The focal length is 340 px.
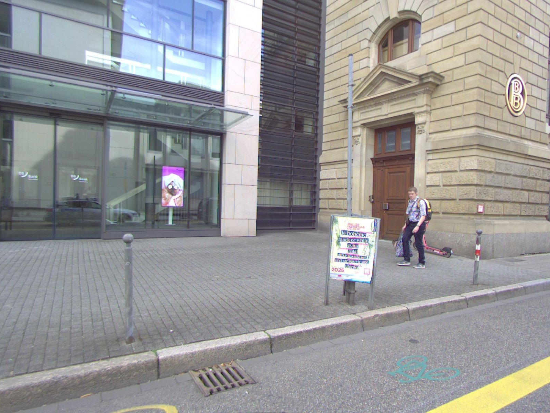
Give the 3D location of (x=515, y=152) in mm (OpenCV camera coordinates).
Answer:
(7434, -1600, 10563)

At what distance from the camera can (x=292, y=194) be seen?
14.7 meters

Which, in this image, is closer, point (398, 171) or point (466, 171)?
point (466, 171)

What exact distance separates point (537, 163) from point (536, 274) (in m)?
5.70

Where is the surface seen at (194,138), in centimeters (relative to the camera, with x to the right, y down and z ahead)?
(-747, -602, 3114)

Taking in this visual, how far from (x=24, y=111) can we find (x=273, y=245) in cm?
734

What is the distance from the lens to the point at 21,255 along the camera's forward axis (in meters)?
6.68

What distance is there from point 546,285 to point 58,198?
12.0 metres

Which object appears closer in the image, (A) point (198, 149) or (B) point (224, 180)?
(B) point (224, 180)

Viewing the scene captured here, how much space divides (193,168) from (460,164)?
991 inches

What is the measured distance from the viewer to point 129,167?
28540 millimetres

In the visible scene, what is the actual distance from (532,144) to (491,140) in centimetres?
265

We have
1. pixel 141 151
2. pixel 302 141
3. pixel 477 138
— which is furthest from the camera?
pixel 141 151

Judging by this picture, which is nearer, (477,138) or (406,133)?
(477,138)

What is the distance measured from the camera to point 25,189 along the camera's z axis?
2306 centimetres

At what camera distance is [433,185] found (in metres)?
10.3

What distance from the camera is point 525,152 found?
35.1ft

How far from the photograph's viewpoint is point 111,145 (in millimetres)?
27823

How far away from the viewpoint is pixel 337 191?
13.4 m

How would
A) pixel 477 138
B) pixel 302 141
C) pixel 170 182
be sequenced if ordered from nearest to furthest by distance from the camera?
pixel 477 138, pixel 302 141, pixel 170 182

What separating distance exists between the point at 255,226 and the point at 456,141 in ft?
23.7

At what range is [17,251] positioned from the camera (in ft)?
23.3

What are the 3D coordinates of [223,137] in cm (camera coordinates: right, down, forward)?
(-170, -218, 1119)
